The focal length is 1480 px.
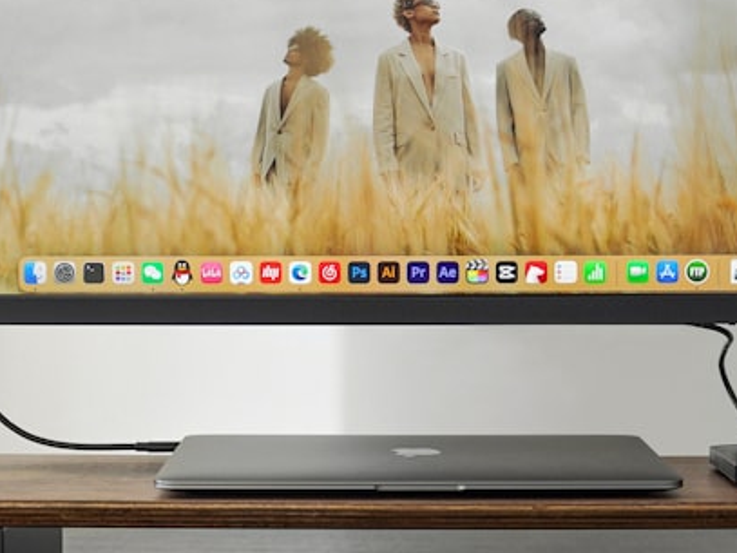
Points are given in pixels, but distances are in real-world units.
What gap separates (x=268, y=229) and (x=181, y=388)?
3.70 ft

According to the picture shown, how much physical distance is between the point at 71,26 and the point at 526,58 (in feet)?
0.96

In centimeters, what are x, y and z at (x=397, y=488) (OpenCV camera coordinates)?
(2, 13, 91)

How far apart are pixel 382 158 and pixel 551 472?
22 centimetres

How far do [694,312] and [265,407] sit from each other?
3.78ft

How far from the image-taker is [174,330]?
2.02m

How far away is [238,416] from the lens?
2.05 meters

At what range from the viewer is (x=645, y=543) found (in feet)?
4.12

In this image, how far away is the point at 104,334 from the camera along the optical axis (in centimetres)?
204

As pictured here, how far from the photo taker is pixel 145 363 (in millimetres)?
2046

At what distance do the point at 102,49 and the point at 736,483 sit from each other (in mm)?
486

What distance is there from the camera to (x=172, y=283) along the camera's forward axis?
0.96 meters

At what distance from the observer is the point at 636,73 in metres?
0.94

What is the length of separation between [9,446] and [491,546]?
105cm

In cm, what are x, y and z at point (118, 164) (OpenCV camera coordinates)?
(-16, -7, 95)

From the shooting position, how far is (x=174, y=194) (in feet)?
3.13

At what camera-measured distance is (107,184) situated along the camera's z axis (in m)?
0.95

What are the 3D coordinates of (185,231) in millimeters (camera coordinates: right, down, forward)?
(-118, -30, 955)
